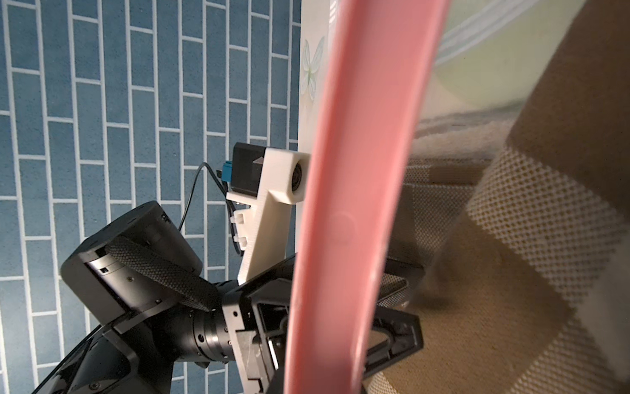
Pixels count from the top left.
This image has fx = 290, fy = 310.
Which has more distance from the camera: point 146,40 or point 158,347? Reply in plain English. -> The more distant is point 146,40.
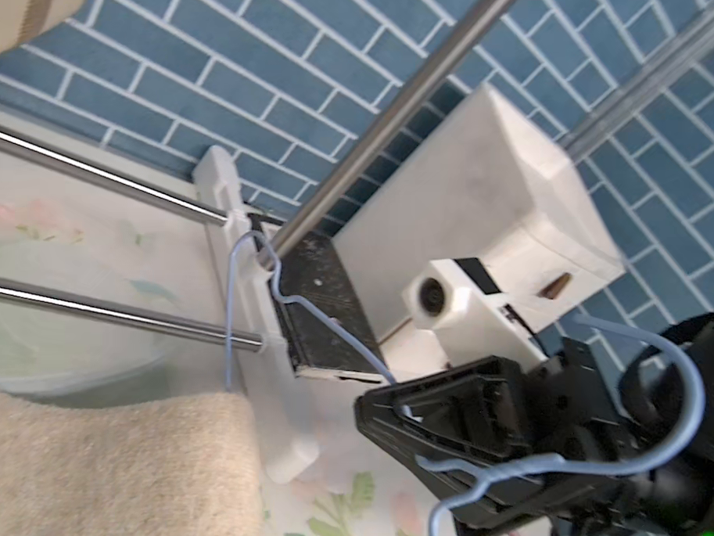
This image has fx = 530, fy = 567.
Which has more distance from the camera: point 371,341 or point 313,357? Reply in plain English. -> The more distant is point 371,341.
